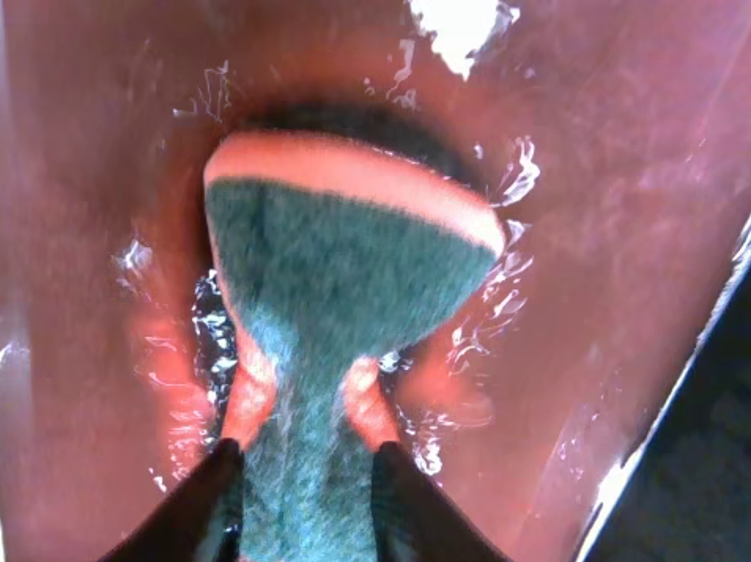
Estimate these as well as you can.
**Question:** Where do I need to move, side to side and up and down, to be pointing at the sponge?
A. right by 0.01 m, up by 0.04 m
B. right by 0.01 m, down by 0.04 m
**Answer:** A.

**Question:** From where this photo was taken, how far away is the sponge?
A. 0.08 m
B. 0.05 m
**Answer:** A.

